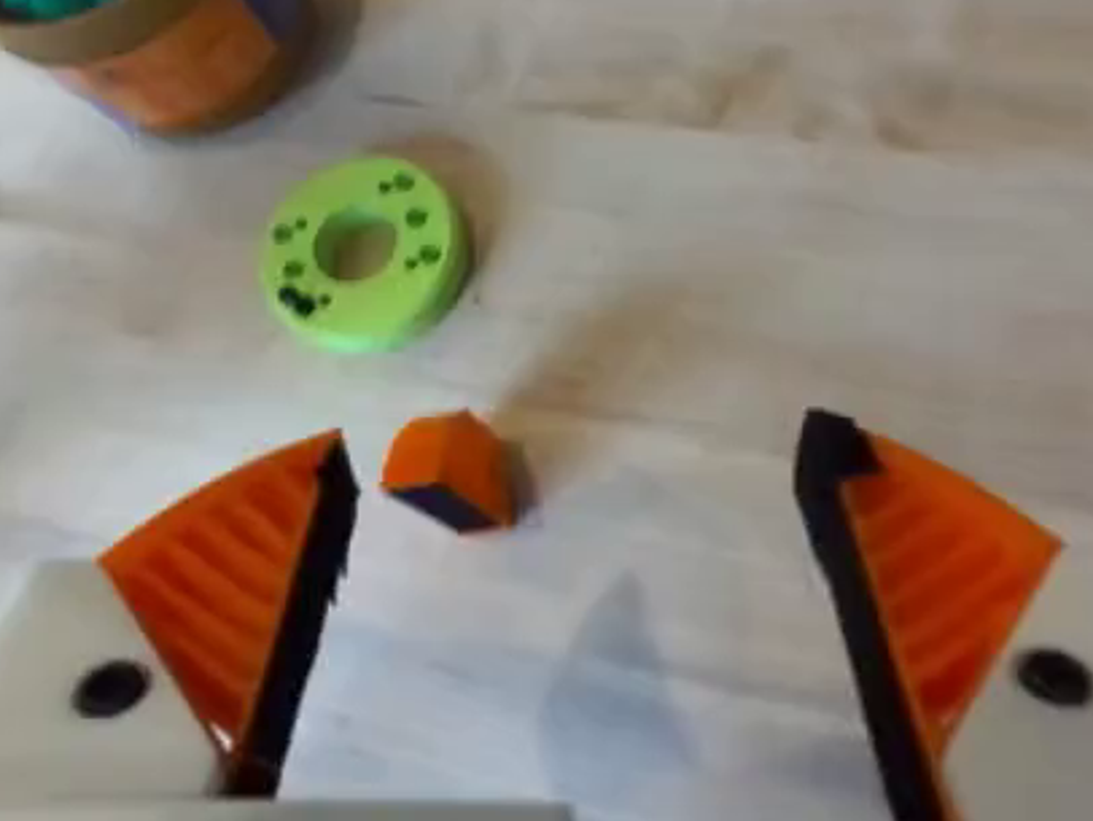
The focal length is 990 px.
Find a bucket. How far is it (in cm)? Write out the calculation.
Location: (176, 55)
Edge pixels: (6, 49), (302, 49)
Span in pixels = 302 - 6 = 296 px
True span: about 12.2 cm
Depth = focal length * true span / span in pixels = 990 * 12.2 / 296 = 40.8 cm
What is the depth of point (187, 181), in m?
0.467
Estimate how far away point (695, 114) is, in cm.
42.2
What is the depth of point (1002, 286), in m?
0.373
